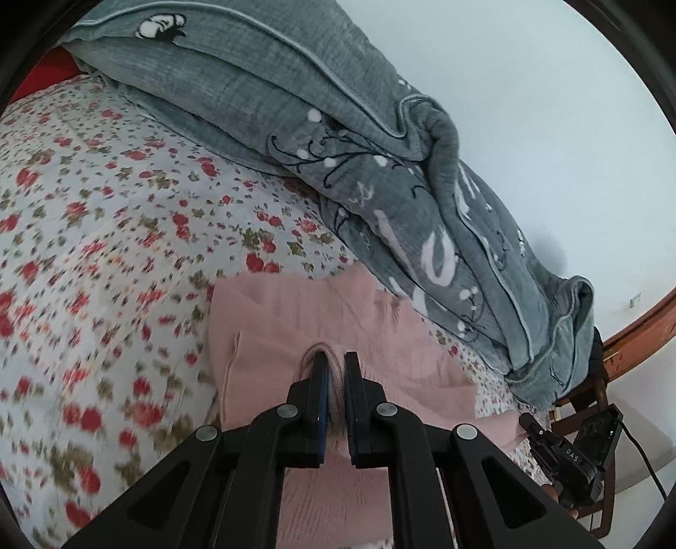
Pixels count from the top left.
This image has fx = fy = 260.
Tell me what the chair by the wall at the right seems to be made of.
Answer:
Wood
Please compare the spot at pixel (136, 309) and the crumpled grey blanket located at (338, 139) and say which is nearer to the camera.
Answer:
The spot at pixel (136, 309).
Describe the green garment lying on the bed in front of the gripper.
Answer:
The garment in front of the gripper is pink, not green.
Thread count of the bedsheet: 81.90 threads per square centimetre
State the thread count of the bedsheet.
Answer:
81.90 threads per square centimetre
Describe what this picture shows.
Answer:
A black gripper reaches over a pink garment on a bed with a floral sheet, with a bunched-up grey-blue blanket along the far side and another black device at the right.
